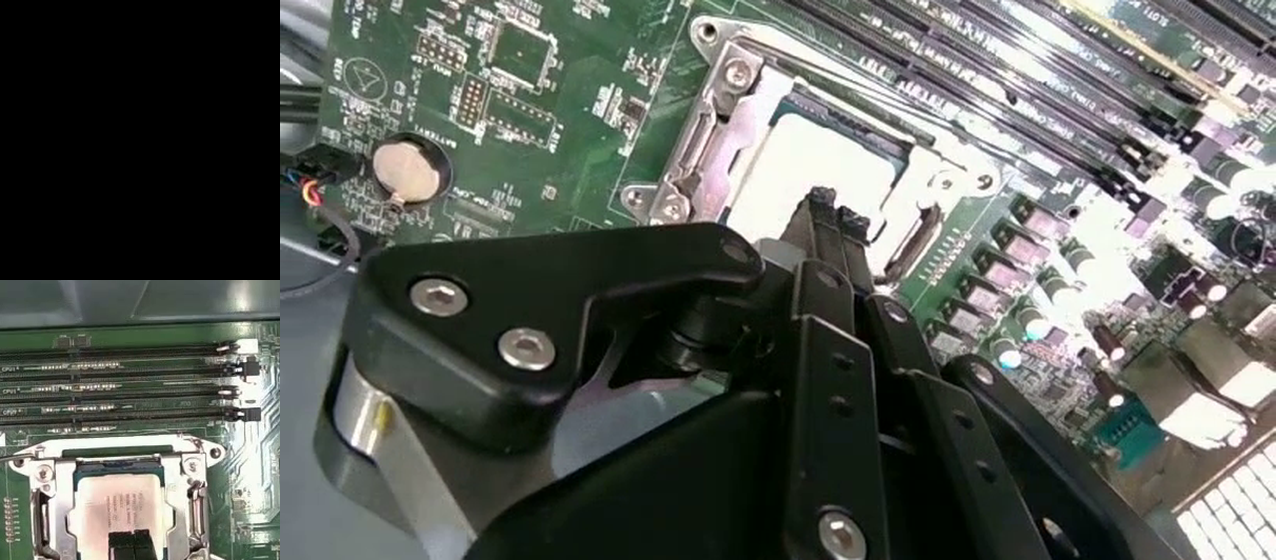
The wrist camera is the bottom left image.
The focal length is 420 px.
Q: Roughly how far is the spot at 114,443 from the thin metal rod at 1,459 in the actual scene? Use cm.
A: About 5.4 centimeters
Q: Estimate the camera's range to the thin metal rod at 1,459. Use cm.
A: About 19.5 centimeters
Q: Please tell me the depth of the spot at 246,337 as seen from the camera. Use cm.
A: About 20.4 centimeters
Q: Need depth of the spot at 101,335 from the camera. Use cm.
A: About 19.6 centimeters
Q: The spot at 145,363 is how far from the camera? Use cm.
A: About 19.9 centimeters
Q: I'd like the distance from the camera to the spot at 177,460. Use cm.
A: About 19.9 centimeters
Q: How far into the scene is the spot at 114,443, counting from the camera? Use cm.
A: About 20.0 centimeters
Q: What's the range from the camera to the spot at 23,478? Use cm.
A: About 19.8 centimeters
